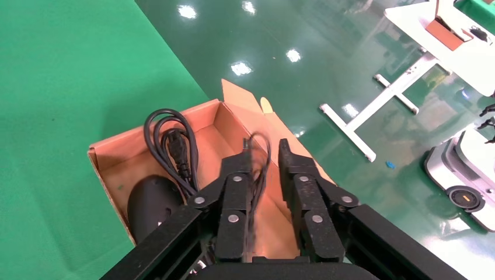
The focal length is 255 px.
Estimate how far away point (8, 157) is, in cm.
27.5
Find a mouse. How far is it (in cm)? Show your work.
Location: (152, 205)
Edge pixels: (128, 222), (172, 183)
Size in the image = sqrt((172 - 128)^2 + (222 - 183)^2) = 59 px
True size: about 6.1 cm
Distance = focal length * true size / size in the image = 255 * 6.1 / 59 = 26.4 cm
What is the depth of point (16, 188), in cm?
26.1
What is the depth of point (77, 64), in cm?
37.8
